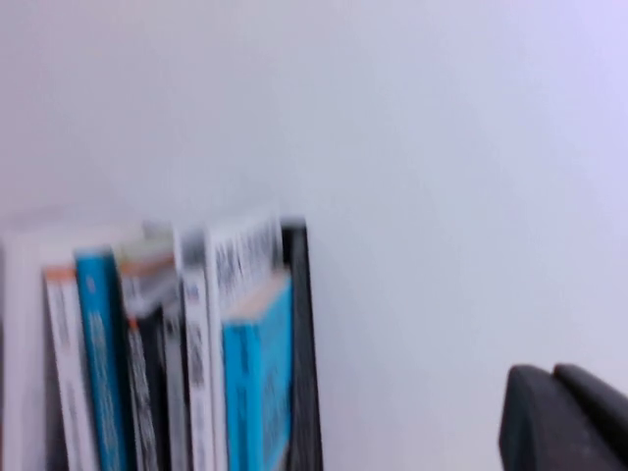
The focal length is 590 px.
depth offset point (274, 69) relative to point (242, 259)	14.7cm.
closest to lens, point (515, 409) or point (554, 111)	Point (515, 409).
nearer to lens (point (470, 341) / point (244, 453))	Point (244, 453).
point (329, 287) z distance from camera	60.4cm.
